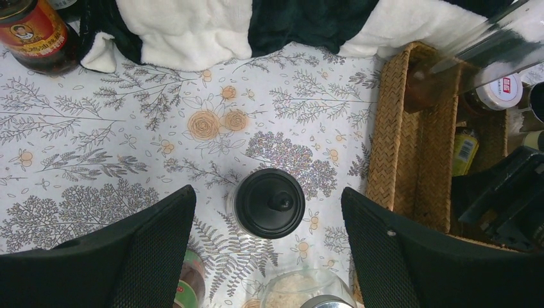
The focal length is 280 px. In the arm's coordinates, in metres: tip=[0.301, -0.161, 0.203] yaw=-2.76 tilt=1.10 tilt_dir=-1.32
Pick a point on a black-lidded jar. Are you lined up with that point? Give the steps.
Black-lidded jar: at (265, 200)
Going straight down, the gripper lands at: (244, 200)
Error right in the image ≈ 0.016 m
Error up in the image ≈ 0.000 m
Image right, in the arm's axes = (cos(yaw), sin(yaw)) = (cos(-2.76), sin(-2.76)) = (-0.928, -0.372)
Image up, in the arm's axes = (-sin(yaw), cos(yaw)) = (0.372, -0.928)
Move = error right · image right + error up · image up = 0.016 · (-0.928, -0.372) + 0.000 · (0.372, -0.928) = (-0.015, -0.006) m
Target = tip + move = (0.301, -0.161) + (-0.015, -0.006) = (0.286, -0.167) m
Length of the move = √((-0.015)² + (-0.006)²) = 0.016 m
Lined up (within 0.02 m)? 0.016 < 0.02, so yes
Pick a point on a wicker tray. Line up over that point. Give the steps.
Wicker tray: at (408, 187)
Going straight down, the gripper lands at: (244, 200)
Error right in the image ≈ 0.252 m
Error up in the image ≈ 0.027 m
Image right, in the arm's axes = (cos(yaw), sin(yaw)) = (cos(-2.76), sin(-2.76)) = (-0.928, -0.372)
Image up, in the arm's axes = (-sin(yaw), cos(yaw)) = (0.372, -0.928)
Move = error right · image right + error up · image up = 0.252 · (-0.928, -0.372) + 0.027 · (0.372, -0.928) = (-0.224, -0.119) m
Target = tip + move = (0.301, -0.161) + (-0.224, -0.119) = (0.077, -0.280) m
Length of the move = √((-0.224)² + (-0.119)²) = 0.254 m
Lined up to begin with (within 0.02 m)? 0.254 ≥ 0.02, so no
